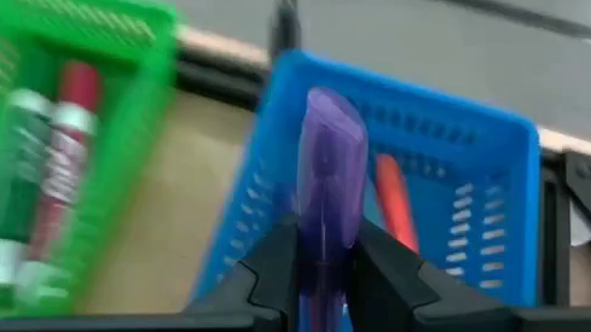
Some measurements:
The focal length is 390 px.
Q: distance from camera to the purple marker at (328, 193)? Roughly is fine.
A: 84 millimetres
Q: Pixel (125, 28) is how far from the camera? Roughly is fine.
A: 188 millimetres
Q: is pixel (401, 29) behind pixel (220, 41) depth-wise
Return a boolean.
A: true
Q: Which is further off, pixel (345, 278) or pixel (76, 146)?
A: pixel (76, 146)
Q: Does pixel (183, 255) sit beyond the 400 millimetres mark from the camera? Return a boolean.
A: false
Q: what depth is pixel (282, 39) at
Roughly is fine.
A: 201 millimetres
